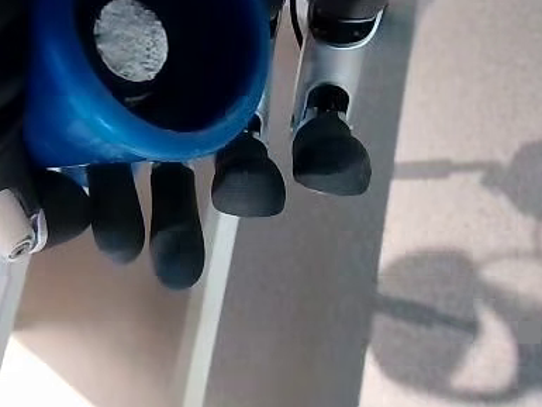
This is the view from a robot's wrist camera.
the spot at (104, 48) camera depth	2.8 inches
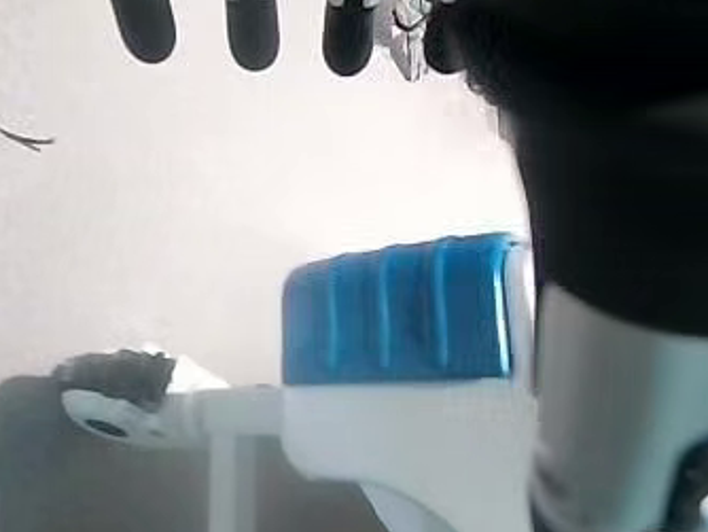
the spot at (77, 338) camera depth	24.5 inches
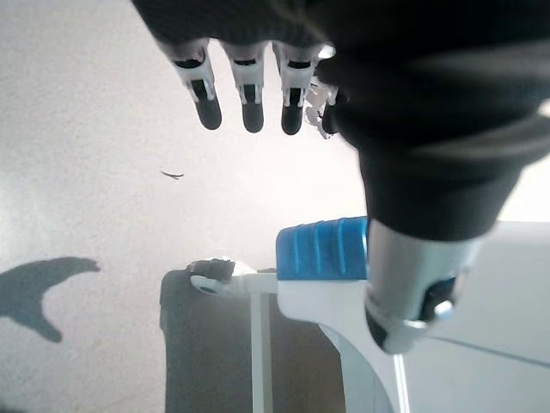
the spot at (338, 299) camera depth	10.8 inches
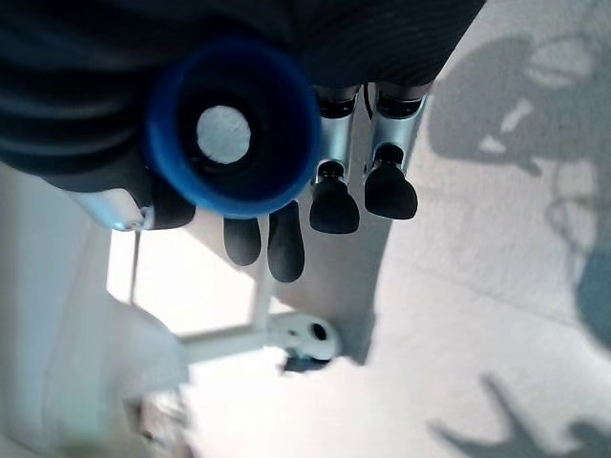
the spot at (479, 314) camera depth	18.0 inches
